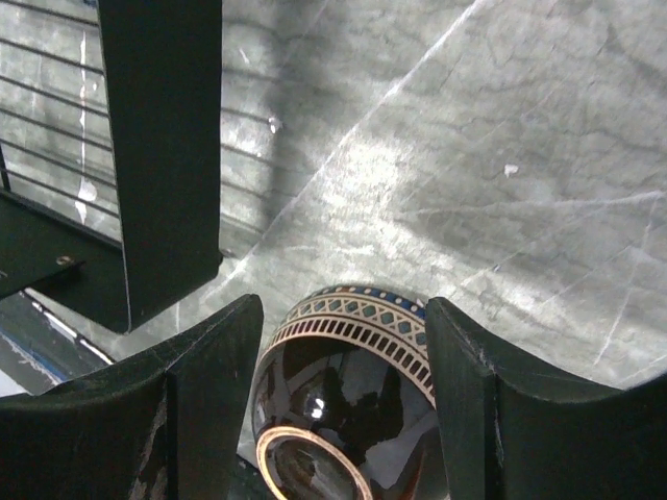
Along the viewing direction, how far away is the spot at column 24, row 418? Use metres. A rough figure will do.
About 0.05 metres.
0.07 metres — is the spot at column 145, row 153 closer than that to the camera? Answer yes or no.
No.
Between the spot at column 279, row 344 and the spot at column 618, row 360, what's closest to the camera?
The spot at column 618, row 360.
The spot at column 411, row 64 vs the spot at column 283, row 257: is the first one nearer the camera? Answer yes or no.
Yes.
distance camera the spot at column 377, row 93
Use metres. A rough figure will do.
About 0.17 metres.
